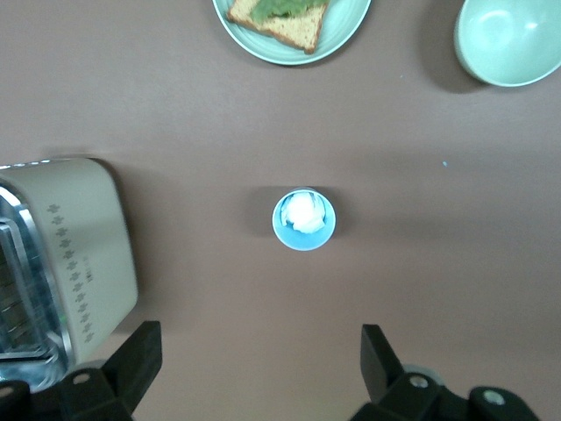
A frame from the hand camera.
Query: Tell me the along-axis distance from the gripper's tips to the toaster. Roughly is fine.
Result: About 0.20 m, forward only.
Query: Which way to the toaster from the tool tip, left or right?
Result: Confirmed: left.
